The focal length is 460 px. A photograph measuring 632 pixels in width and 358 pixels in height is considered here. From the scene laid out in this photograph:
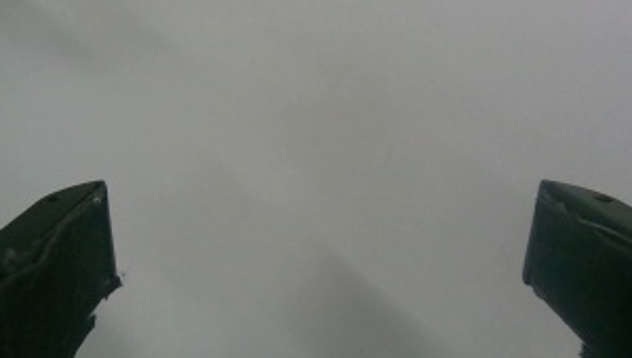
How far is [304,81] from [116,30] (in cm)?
9.5

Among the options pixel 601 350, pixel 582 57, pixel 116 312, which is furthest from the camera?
pixel 582 57

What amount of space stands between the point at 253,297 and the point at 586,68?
17.3 centimetres

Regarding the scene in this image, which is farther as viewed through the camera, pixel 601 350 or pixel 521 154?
pixel 521 154

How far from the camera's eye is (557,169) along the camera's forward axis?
182mm

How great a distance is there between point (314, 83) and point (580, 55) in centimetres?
11.9

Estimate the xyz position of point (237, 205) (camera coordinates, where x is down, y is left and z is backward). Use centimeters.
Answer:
(1.0, 3.0, -17.1)

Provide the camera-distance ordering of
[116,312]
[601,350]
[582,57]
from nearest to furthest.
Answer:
[601,350] → [116,312] → [582,57]

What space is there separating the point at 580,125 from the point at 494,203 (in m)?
0.054

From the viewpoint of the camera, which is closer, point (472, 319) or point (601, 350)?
point (601, 350)

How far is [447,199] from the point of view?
17.5 cm

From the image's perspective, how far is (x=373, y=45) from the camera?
21.1cm

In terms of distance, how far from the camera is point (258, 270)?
159 mm

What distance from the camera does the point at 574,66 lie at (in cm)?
20.8

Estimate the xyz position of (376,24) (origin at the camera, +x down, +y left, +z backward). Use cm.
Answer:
(-7.3, -2.8, -21.8)

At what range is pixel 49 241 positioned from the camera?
0.218ft

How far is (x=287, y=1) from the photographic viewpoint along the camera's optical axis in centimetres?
22.4

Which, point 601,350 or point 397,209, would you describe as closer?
point 601,350

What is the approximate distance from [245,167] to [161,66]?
67 millimetres

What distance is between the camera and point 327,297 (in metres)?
0.156

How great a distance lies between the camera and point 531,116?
0.194 meters

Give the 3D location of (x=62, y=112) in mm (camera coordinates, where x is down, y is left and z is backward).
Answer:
(-28, 109, -188)

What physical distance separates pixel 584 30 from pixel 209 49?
17.3 cm
